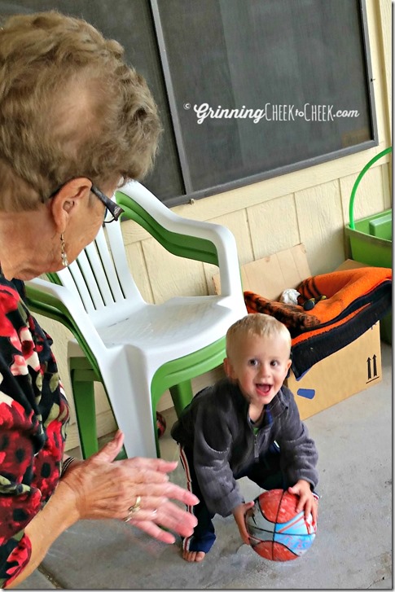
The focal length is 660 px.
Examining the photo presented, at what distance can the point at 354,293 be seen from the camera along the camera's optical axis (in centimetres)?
269

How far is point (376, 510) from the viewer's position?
2102 mm

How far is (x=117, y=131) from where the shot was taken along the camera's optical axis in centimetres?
116

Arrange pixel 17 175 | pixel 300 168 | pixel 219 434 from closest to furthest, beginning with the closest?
pixel 17 175
pixel 219 434
pixel 300 168

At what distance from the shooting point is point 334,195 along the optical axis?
3.24 meters

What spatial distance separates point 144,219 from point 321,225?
1.04 metres

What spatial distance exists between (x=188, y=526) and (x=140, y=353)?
0.74 meters

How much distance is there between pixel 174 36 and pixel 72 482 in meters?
1.92

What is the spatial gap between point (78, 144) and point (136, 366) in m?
1.08

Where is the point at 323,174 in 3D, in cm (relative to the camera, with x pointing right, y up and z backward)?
(61, 58, -316)

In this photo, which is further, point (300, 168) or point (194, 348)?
point (300, 168)

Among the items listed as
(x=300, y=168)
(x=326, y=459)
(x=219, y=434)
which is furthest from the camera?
(x=300, y=168)

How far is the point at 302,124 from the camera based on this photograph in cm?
303

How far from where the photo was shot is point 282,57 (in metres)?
2.90

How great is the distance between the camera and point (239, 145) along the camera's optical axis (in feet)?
9.46

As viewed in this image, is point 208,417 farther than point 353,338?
No

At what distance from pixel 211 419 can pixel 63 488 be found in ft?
2.27

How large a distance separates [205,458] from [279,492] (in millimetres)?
231

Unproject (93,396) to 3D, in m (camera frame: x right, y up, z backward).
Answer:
(-0.39, -0.37, -2.44)

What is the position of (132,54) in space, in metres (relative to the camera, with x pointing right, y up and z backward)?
(-0.25, 0.94, -2.55)

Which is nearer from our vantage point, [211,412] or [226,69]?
[211,412]

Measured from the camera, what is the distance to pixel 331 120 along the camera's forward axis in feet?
10.2

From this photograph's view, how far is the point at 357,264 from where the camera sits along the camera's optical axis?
316cm
